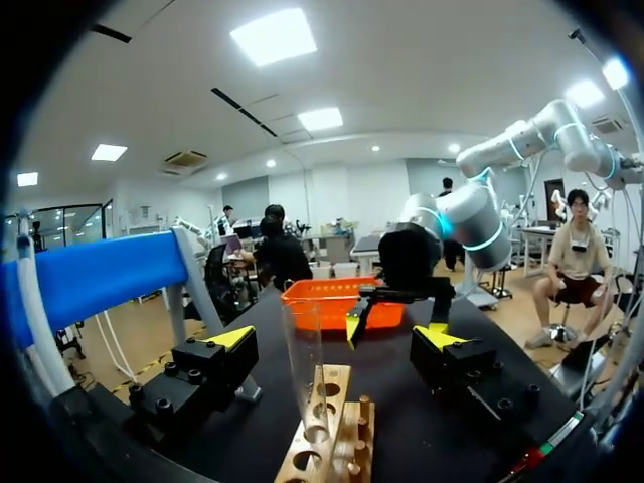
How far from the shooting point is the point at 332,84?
191.5 cm

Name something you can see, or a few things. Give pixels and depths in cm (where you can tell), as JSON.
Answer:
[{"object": "test tube", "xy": [301, 362], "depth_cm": 11.1}, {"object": "rack", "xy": [328, 439]}]

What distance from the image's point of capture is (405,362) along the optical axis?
33.4 centimetres

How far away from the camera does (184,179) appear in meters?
3.902

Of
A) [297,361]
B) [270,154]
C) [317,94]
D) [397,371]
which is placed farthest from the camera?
[270,154]

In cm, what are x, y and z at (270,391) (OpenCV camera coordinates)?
(-10.1, 22.6, 28.1)

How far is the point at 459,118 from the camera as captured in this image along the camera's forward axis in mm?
2561

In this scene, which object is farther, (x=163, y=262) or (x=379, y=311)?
(x=379, y=311)

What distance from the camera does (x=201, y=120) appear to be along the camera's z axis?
2064mm

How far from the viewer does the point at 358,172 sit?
4863 mm

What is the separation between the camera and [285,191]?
510.2cm

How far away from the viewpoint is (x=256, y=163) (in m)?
4.223

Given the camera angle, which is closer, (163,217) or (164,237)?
(164,237)

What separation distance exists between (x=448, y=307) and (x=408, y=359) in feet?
0.579

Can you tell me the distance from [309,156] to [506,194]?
5.080m

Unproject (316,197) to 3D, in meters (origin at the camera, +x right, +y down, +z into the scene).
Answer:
(-0.394, -1.307, 5.035)

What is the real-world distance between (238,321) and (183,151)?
375.3cm

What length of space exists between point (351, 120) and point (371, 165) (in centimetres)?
198.7
